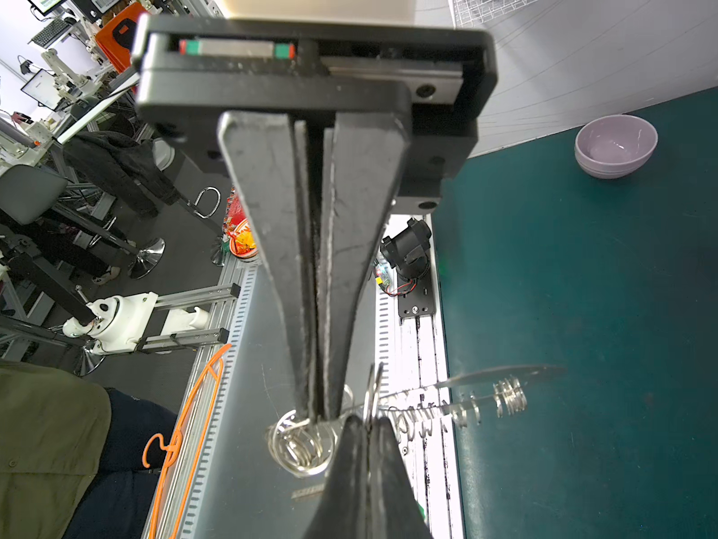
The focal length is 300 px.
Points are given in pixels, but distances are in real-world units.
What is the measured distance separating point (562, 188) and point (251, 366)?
734 mm

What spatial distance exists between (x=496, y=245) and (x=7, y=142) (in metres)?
3.405

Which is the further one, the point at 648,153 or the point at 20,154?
the point at 20,154

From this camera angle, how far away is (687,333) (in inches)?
16.59

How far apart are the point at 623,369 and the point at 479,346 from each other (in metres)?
0.193

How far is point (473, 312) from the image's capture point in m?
0.548

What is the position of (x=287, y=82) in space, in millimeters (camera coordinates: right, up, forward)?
(-17, 42, 73)

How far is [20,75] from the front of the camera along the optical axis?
8.261 feet

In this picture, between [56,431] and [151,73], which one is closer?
[151,73]

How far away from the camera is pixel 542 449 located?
42.2 cm

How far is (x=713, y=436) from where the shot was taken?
36.8 cm

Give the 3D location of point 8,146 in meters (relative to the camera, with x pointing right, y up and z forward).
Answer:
(-2.563, 0.837, 2.231)

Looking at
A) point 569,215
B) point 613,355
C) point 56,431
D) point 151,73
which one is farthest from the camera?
point 56,431

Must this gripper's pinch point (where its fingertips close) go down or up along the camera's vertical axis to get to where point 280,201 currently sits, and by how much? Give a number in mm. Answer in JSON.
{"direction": "up", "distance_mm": 64}

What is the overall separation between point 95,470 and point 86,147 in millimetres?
1541

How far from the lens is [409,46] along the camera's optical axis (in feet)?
0.248

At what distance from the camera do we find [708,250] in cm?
45.7

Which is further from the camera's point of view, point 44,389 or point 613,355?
point 44,389

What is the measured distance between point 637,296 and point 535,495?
1.043 feet

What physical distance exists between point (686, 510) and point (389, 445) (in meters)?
0.507

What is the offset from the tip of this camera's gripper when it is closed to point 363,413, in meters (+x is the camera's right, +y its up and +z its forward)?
(-0.001, 0.003, 0.006)

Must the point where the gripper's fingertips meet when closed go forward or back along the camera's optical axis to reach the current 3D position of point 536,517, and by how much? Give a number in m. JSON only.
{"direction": "forward", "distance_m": 0.297}

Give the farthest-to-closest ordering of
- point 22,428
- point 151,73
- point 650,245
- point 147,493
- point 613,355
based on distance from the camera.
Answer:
1. point 147,493
2. point 22,428
3. point 650,245
4. point 613,355
5. point 151,73

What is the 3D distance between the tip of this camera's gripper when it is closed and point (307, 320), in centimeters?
4.1

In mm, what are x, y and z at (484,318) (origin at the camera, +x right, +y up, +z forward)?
(224, -80, 535)

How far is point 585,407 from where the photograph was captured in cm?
42.5

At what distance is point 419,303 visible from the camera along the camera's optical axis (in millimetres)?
586
